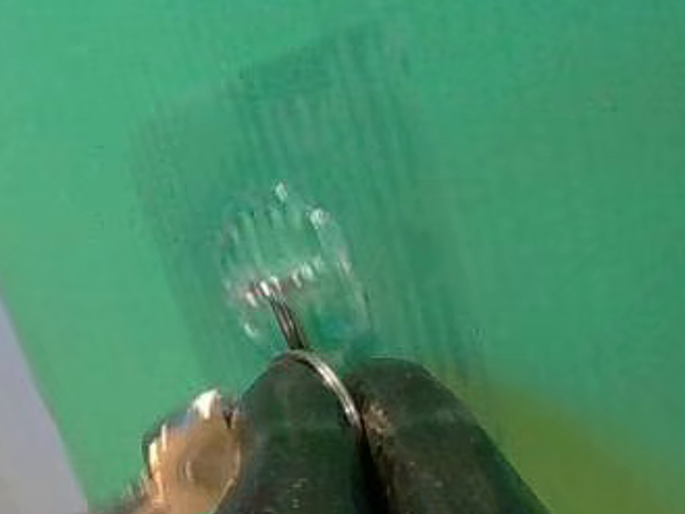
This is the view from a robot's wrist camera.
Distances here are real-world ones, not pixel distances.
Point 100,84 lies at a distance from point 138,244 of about one inch.
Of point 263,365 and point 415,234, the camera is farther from point 263,365.
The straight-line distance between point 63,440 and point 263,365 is four inches.
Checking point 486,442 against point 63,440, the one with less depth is point 486,442.
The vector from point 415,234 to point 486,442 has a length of one inch.
